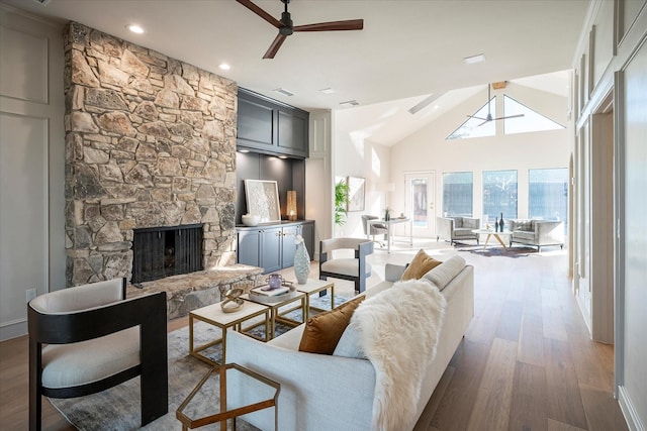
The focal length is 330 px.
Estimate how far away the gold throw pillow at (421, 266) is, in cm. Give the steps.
Edges: (425, 251), (402, 280)
Physical span ≈ 31.9 cm
Apparent span = √((425 - 402)² + (280 - 251)²) = 37 px
Depth = focal length × physical span / apparent span = 330 × 31.9 / 37 = 284.5 cm
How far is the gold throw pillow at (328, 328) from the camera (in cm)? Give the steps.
Edges: (362, 294), (326, 354)
Physical span ≈ 32.7 cm
Apparent span = √((362 - 326)² + (354 - 294)²) = 70 px
Depth = focal length × physical span / apparent span = 330 × 32.7 / 70 = 154.2 cm
